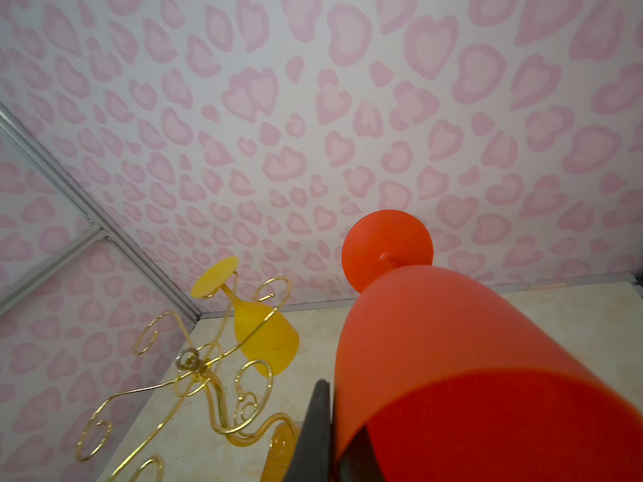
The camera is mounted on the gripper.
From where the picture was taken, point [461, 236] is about 539 millimeters away.
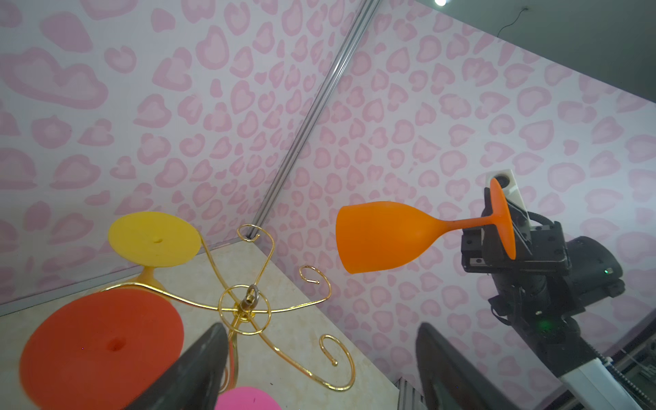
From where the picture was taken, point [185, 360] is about 73 millimeters away.
